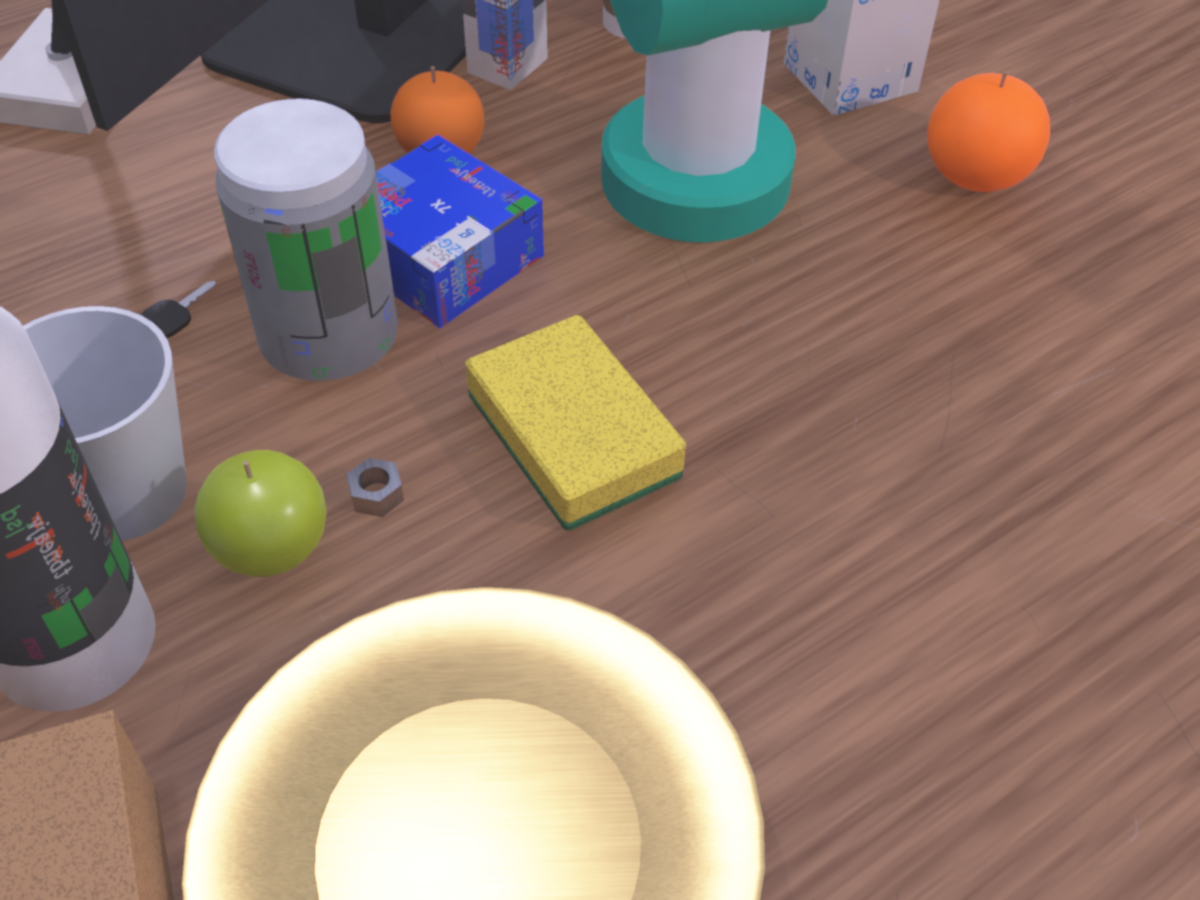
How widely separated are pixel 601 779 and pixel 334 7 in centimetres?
63.2

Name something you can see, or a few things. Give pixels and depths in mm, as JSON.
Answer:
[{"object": "nut", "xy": [375, 476], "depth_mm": 680}, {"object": "sponge", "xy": [575, 421], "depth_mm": 676}]

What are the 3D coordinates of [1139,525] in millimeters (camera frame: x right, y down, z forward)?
(277, 39, 673)

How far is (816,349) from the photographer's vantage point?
75.1 centimetres

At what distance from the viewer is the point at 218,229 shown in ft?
2.663

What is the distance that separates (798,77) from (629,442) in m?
0.381

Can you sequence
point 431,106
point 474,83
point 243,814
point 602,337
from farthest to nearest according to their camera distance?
point 474,83 → point 431,106 → point 602,337 → point 243,814

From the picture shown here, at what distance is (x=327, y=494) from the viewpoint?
0.680m

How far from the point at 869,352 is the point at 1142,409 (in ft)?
0.497

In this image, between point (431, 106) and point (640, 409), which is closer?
point (640, 409)

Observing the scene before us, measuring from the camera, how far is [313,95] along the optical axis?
2.909ft

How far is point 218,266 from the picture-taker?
2.592ft

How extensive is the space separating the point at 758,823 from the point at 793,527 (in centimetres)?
17.2

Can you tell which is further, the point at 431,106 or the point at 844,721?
the point at 431,106

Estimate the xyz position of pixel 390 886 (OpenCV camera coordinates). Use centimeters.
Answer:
(-8.7, 18.1, 54.4)

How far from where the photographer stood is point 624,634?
0.606m

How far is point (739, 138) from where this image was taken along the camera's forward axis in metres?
0.784

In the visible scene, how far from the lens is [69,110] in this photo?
0.855 m
